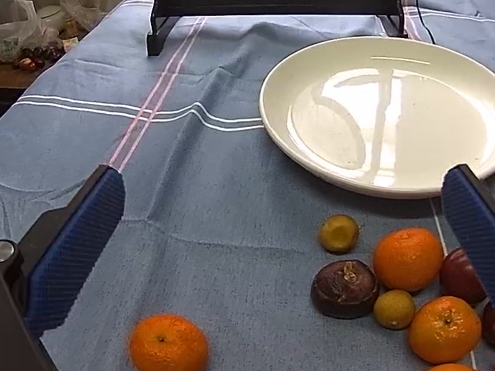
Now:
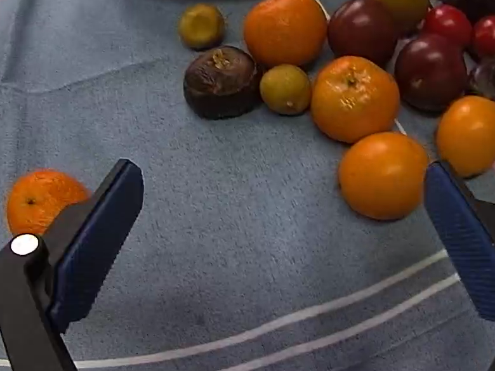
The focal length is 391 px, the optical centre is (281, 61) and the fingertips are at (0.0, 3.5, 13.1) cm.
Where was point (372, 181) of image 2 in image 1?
out of view
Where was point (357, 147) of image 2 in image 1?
[435, 370]
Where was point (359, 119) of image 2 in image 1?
[444, 350]
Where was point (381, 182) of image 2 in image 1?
out of view
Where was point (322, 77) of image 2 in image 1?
[426, 309]
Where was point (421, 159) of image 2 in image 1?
out of view
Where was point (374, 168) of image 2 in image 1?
out of view
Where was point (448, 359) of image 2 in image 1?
out of view
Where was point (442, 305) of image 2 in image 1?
out of view
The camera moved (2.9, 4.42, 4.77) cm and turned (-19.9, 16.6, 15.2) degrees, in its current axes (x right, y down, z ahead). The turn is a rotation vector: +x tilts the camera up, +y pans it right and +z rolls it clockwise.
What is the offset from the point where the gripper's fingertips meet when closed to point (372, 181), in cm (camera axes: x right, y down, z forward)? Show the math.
Same point in image 1: out of view, so can't triangulate
Depth ≈ 14.7 cm
Right of the camera ≈ 3.6 cm
Down from the camera ≈ 4.8 cm
Offset = (right, down, depth) - fingertips = (3.6, 4.8, 14.7) - (0.0, 3.5, 13.1) = (3.6, 1.3, 1.6) cm
Between the fingers? maybe
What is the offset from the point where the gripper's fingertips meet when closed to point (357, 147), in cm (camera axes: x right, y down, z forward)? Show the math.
Same point in image 1: (435, 370)
Lens distortion: too large to triangulate
Depth ≈ 16.0 cm
Right of the camera = (x - centre x) · depth / focal length = (357 - 281) · 16.0 / 391 = 3.1 cm
Down from the camera = (y - centre y) · depth / focal length = (147 - 61) · 16.0 / 391 = 3.5 cm
Offset = (right, down, depth) - fingertips = (3.1, 3.5, 16.0) - (0.0, 3.5, 13.1) = (3.1, 0.0, 2.9) cm
Between the fingers? no
